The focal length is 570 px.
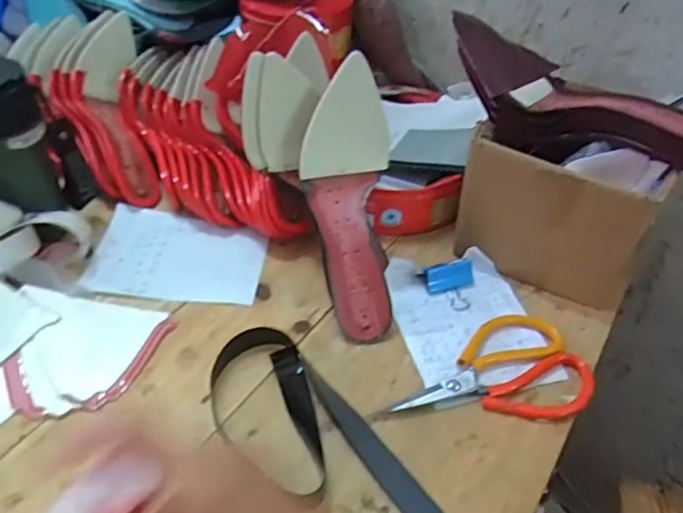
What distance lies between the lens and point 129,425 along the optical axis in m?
0.455

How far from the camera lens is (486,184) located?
563mm

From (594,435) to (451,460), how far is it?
59.7 centimetres

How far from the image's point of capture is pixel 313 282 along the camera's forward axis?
1.923 feet

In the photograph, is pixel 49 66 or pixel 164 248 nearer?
pixel 164 248

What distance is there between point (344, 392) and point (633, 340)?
22.32 inches

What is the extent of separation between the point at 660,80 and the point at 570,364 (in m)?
0.357

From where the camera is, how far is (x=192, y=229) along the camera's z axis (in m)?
0.649

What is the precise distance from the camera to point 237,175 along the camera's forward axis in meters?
0.654

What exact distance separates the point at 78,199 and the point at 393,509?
0.455m

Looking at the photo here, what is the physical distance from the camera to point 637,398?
0.885 m

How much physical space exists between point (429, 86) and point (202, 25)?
0.323m

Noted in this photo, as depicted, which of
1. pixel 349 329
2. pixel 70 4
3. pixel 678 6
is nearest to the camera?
pixel 349 329

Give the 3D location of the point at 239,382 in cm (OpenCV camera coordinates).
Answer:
(-8.9, 10.9, 49.4)

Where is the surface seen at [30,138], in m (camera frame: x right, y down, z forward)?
(-0.295, -0.112, 0.539)

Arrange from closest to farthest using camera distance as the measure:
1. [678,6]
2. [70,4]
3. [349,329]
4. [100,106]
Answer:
[349,329]
[678,6]
[100,106]
[70,4]

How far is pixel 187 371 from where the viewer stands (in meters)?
0.506

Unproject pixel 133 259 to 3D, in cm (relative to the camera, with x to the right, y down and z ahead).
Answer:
(-22.3, 0.4, 61.2)

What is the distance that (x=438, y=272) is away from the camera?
0.585m

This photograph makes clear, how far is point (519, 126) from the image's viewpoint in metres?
0.564

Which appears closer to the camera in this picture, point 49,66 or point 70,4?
point 49,66

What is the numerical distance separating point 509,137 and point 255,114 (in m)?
0.254

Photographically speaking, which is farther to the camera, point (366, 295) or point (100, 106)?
point (100, 106)
